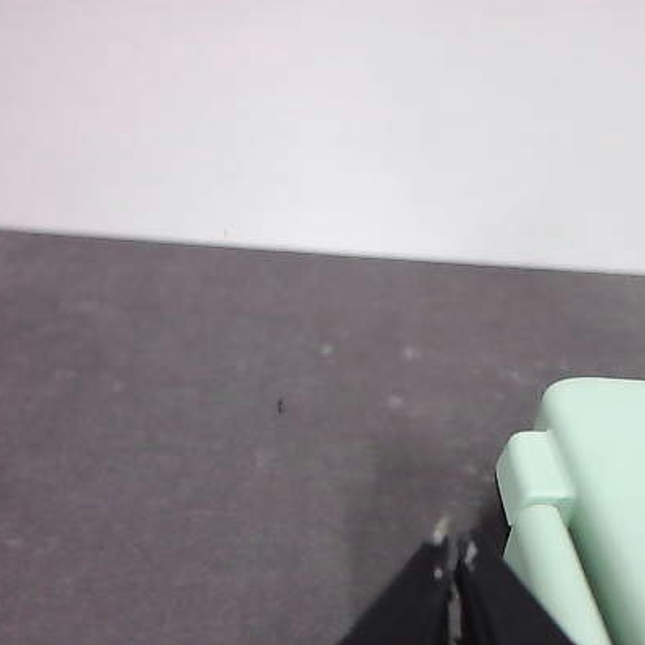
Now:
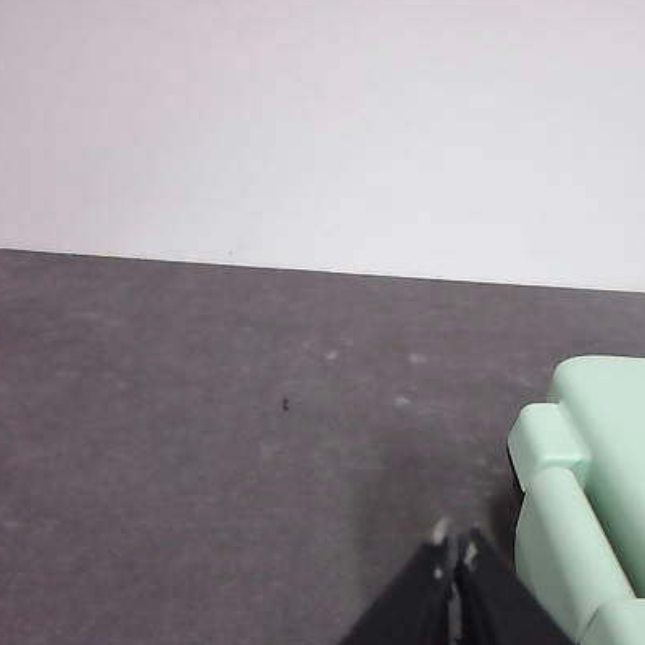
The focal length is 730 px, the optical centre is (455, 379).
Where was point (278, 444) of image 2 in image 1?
[273, 451]
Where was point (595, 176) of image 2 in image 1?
[595, 158]
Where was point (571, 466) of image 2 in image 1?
[556, 503]
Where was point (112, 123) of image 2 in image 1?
[102, 103]
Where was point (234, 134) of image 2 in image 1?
[227, 115]
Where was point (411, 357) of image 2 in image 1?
[406, 351]
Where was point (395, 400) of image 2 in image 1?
[389, 401]
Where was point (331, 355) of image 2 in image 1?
[326, 350]
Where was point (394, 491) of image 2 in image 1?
[386, 502]
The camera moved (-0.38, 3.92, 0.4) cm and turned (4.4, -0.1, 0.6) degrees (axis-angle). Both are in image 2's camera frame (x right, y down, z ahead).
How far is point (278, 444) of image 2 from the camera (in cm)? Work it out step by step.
In image 1: (273, 451)
Lens distortion: small
Without the rotation = (273, 451) rotated by (-4.4, 0.1, -0.6) degrees = (273, 510)
Shift in y = 510 - 444 = 66 px
Pixels from centre = 510 - 379 = 131 px
Depth = (focal length * move down - pixels from centre * move ahead) / shift = (730 * 3.92 - 131 * 0.4) / 66 = (2861.6 - 52.4) / 66 = 2809.2 / 66 = 42.6 cm
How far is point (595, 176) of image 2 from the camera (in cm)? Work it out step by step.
In image 1: (595, 158)
Lens distortion: small
Without the rotation = (595, 158) rotated by (-4.4, 0.1, -0.6) degrees = (592, 216)
Shift in y = 216 - 176 = 40 px
Pixels from centre = 216 - 379 = -163 px
Depth = (focal length * move down - pixels from centre * move ahead) / shift = (730 * 3.92 - (-163) * 0.4) / 40 = (2861.6 - (-65.2)) / 40 = 2926.8 / 40 = 73.2 cm
